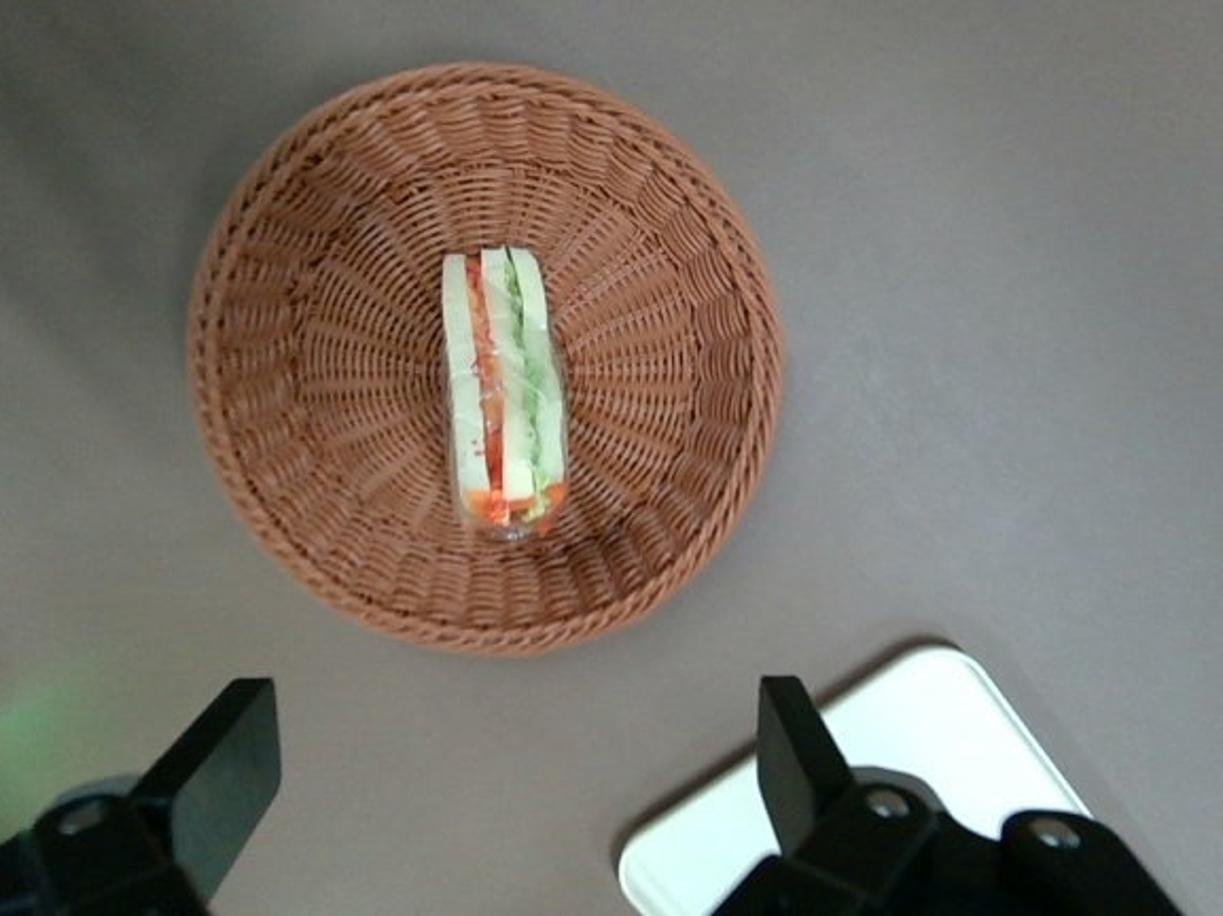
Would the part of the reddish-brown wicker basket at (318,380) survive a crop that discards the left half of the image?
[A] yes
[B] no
[B]
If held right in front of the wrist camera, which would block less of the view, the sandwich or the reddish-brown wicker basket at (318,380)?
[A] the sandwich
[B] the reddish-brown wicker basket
[A]
